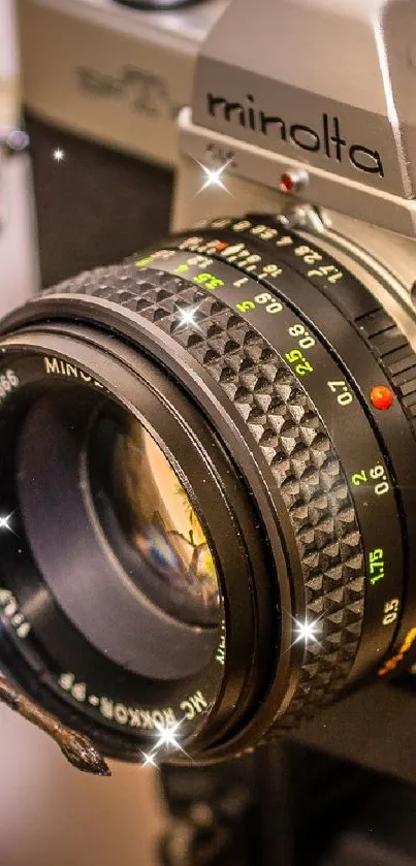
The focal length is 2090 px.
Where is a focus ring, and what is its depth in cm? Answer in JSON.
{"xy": [279, 447], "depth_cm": 25.0}
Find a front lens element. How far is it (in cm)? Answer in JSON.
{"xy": [152, 521], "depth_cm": 28.2}
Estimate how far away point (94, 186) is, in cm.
31.4
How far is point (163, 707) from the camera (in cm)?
26.8
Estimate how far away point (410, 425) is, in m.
0.260
